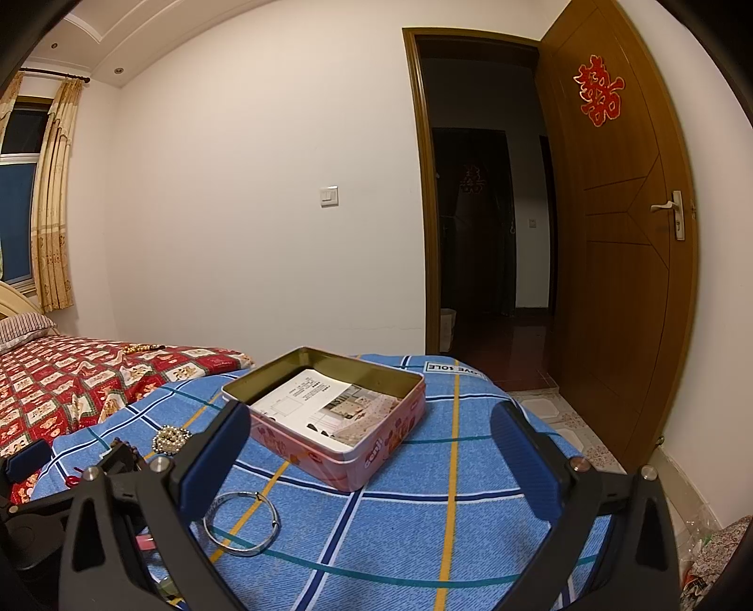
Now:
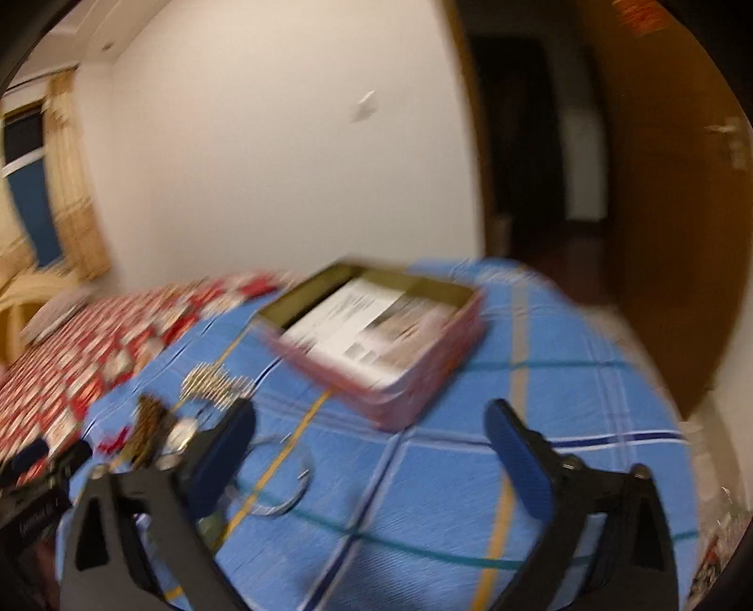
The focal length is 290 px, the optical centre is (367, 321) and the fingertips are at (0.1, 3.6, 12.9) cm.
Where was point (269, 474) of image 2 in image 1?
[242, 522]
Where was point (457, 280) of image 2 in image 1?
[407, 368]
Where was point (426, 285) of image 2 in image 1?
[378, 373]
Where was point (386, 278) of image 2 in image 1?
[343, 364]
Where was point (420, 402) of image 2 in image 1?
[372, 468]
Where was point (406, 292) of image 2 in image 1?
[360, 378]
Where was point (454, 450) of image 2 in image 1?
[402, 503]
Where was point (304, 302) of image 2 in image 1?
[269, 381]
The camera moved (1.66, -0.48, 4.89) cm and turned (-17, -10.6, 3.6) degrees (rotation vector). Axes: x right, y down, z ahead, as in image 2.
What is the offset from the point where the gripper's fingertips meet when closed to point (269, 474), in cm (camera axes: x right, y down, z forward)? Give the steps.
Same point in image 1: (242, 522)
Lens distortion: too large to triangulate
Depth by eye ≈ 17.8 cm
Right of the camera ≈ -7.0 cm
Down from the camera ≈ 11.0 cm
From the fingertips = (right, down, depth) − fingertips = (-7.0, 11.0, 17.8) − (0.1, 3.6, 12.9) = (-7.1, 7.4, 4.9) cm
Between the fingers? no
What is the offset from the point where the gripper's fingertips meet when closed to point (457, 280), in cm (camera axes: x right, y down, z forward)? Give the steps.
Same point in image 1: (407, 368)
Lens distortion: small
Corrected for the turn = (407, 368) rotated by (17, 10.6, -3.6) degrees = (464, 277)
Parallax in x = 464 − 457 = 7 px, too small to triangulate
Depth by eye ≈ 27.1 cm
Right of the camera ≈ 8.7 cm
Down from the camera ≈ -4.0 cm
From the fingertips = (right, down, depth) − fingertips = (8.7, -4.0, 27.1) − (0.1, 3.6, 12.9) = (8.6, -7.6, 14.2) cm
Between the fingers? no
